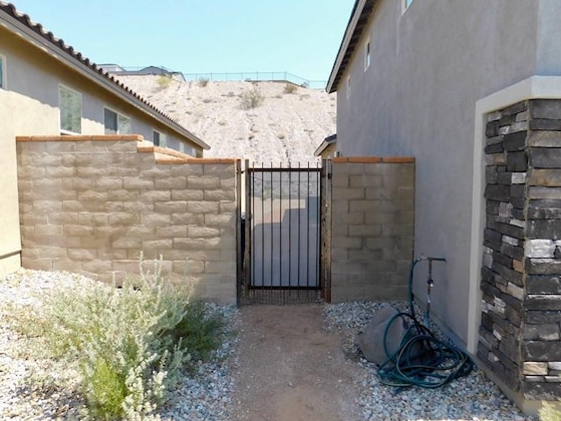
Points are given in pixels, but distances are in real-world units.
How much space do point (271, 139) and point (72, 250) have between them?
33232 millimetres

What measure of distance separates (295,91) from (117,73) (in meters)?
24.2

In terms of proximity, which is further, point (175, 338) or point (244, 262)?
point (244, 262)

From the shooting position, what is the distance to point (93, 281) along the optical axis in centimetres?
563

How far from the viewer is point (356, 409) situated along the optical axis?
10.9ft

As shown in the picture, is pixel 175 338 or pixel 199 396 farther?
pixel 175 338

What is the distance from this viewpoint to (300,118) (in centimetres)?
4220

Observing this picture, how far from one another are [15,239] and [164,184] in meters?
2.45

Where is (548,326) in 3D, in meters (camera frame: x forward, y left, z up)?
(3.01, -2.16, -0.93)

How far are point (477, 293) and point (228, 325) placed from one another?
3.08 m

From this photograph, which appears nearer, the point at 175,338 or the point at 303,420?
the point at 303,420

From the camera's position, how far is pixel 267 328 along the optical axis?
5036mm

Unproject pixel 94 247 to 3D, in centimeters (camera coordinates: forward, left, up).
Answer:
(566, 289, -57)

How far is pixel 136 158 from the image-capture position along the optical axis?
5524mm

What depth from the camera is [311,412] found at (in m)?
3.31

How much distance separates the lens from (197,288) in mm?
5612

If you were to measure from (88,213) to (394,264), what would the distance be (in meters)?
4.79

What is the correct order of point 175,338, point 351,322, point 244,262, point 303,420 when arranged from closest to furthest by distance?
point 303,420 → point 175,338 → point 351,322 → point 244,262

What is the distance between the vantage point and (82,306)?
3.69 m

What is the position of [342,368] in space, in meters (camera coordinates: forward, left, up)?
(4.04, -0.67, -1.72)

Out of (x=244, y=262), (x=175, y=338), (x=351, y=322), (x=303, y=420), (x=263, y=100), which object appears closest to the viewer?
(x=303, y=420)

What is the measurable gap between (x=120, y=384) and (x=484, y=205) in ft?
12.0

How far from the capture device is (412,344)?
3981 mm
